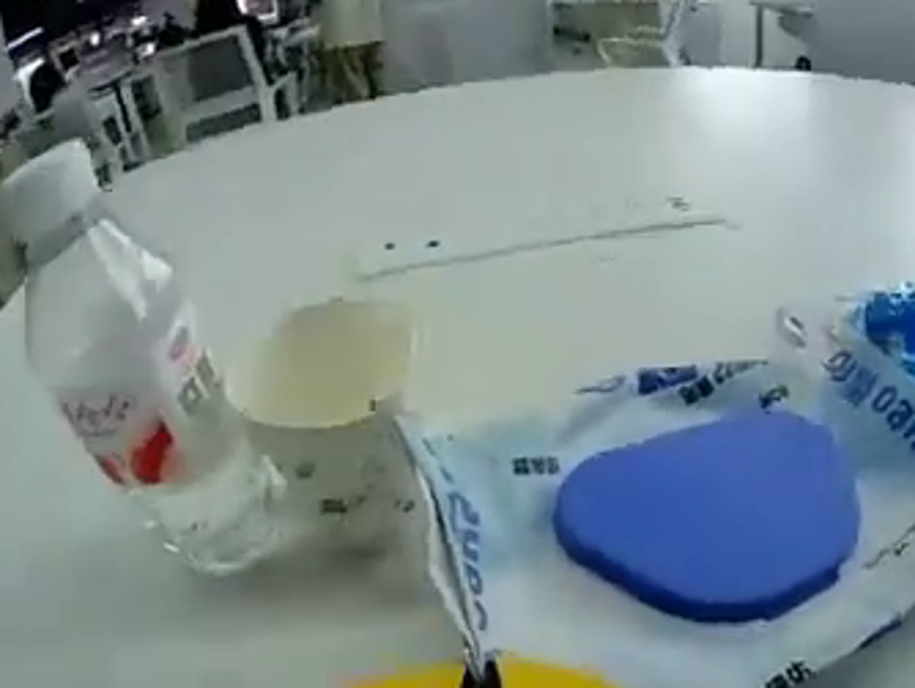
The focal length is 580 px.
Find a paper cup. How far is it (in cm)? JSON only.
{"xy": [319, 385], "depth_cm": 18.7}
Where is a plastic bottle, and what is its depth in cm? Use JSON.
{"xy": [113, 341], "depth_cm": 15.0}
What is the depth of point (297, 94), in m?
2.48
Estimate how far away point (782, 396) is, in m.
0.21
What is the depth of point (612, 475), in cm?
17.9
